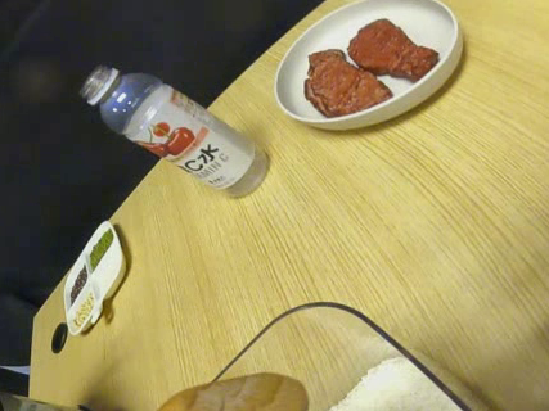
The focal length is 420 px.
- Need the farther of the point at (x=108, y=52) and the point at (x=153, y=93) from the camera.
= point at (x=108, y=52)
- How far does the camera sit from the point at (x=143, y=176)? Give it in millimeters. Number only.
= 718
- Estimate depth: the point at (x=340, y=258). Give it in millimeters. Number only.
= 311
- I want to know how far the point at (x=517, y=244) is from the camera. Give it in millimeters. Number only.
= 222
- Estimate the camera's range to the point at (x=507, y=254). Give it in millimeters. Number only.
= 224
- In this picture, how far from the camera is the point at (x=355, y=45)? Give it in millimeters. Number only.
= 408
